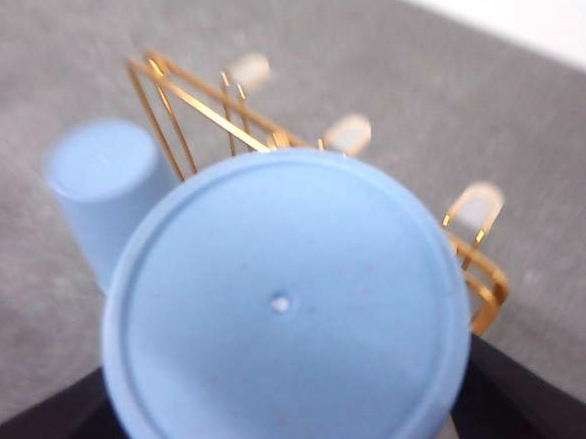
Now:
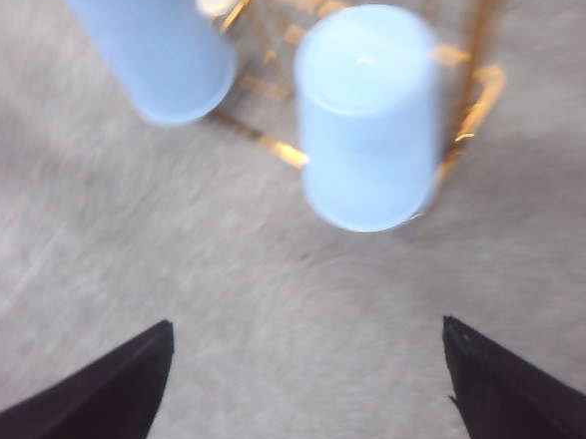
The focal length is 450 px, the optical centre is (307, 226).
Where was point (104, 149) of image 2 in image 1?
[49, 304]
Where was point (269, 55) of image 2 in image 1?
hidden
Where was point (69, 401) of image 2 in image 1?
on the gripper
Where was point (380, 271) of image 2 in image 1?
out of view
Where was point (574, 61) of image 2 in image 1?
[543, 318]
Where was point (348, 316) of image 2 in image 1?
out of view
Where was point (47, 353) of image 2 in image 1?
out of view
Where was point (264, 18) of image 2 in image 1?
hidden
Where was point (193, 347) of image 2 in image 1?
out of view
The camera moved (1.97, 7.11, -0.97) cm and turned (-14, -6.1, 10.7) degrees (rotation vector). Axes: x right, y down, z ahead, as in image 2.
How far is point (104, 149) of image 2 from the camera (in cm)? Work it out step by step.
Same point in image 1: (49, 304)
Lens distortion: small
With the camera's turn undone = (49, 304) rotated by (14, 6.1, -10.7) degrees = (122, 231)
Parallax in y = 231 - 149 = 82 px
Pixels from centre = 231 - 226 = 5 px
Depth = (focal length * move down - pixels from centre * move ahead) / parallax = (450 * 7.11 - 5 * (-0.97)) / 82 = (3199.5 - (-4.85)) / 82 = 3204.35 / 82 = 39.1 cm
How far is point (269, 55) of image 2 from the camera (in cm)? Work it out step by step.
Same point in image 1: hidden, so can't triangulate
Depth by eye ~ 38.8 cm
